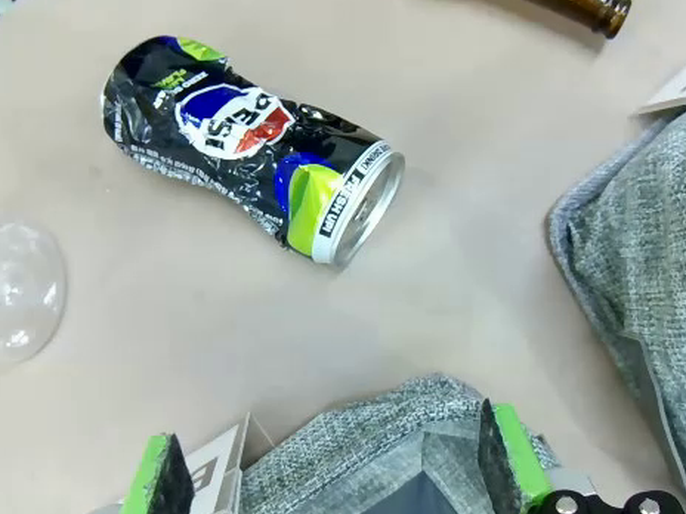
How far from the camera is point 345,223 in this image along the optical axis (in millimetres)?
193

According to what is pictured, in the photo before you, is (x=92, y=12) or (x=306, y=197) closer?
(x=306, y=197)

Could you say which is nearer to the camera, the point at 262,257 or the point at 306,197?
the point at 306,197

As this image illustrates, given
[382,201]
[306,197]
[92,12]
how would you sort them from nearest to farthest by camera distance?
[306,197] → [382,201] → [92,12]

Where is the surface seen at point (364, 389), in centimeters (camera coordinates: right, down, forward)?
(1.0, 5.9, 23.5)

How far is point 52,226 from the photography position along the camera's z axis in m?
0.262

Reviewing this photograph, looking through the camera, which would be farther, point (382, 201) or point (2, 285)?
point (2, 285)

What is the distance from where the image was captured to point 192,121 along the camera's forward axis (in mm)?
208

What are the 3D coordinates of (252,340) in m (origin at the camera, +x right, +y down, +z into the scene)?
(-0.042, 0.038, 0.242)

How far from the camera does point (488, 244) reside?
24.0 cm

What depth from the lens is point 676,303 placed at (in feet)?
0.483

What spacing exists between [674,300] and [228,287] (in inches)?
7.40

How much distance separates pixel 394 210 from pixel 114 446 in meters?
0.180

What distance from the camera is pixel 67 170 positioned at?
26.6 cm

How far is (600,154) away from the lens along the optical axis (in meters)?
0.243

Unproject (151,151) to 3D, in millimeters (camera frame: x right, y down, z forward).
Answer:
(-83, -47, 220)

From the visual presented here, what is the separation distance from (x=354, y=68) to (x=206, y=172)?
97mm

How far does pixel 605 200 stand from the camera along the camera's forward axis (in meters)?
0.201

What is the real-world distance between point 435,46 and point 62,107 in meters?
0.210

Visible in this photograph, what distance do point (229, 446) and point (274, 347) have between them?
2.02 inches

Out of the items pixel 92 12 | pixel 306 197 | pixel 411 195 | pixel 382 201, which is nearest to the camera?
pixel 306 197

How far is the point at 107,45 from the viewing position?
0.277 meters

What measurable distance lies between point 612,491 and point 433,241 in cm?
14.9
